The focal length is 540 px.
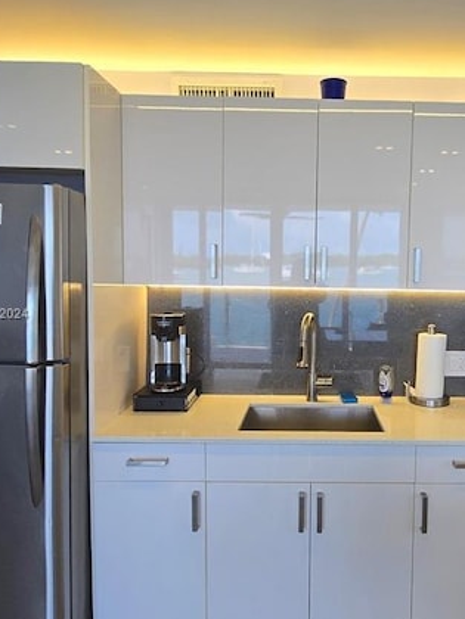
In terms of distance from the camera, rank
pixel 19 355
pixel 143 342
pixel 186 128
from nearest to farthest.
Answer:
pixel 19 355 < pixel 186 128 < pixel 143 342

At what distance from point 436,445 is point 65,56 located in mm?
2492

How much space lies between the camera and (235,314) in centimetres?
276

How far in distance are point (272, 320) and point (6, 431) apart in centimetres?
127

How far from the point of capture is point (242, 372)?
276 cm

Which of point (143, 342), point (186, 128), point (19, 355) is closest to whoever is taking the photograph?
point (19, 355)

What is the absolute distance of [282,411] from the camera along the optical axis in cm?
261

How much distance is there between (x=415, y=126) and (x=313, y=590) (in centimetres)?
198

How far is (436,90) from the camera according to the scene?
262 cm

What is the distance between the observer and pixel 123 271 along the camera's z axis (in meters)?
2.44

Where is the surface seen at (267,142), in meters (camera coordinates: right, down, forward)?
(0.17, -0.72, 2.36)

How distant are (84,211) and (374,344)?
148 cm

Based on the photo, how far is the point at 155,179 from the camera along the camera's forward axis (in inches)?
95.5

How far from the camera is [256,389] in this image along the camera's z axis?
2.76 meters

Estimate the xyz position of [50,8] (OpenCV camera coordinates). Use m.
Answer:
(-0.67, -1.14, 2.18)

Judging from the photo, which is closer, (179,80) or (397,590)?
(397,590)

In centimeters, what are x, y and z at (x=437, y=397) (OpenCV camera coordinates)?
(98, 42, 246)

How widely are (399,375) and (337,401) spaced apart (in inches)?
14.7

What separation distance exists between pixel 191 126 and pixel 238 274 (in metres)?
0.67

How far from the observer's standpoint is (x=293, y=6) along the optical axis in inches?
77.7

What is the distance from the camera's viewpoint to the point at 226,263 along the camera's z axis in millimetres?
2414

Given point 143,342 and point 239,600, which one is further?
point 143,342

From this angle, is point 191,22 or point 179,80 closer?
point 191,22
